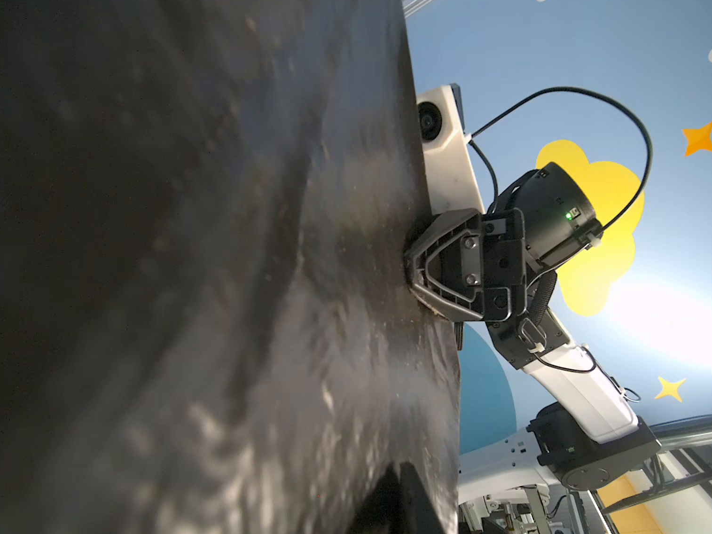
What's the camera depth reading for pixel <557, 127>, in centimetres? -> 66.3
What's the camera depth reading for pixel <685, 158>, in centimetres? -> 62.6
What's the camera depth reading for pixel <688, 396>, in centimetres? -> 69.4
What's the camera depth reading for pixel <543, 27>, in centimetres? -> 64.1
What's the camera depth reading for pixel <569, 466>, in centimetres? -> 37.6
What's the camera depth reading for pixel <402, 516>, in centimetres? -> 6.5
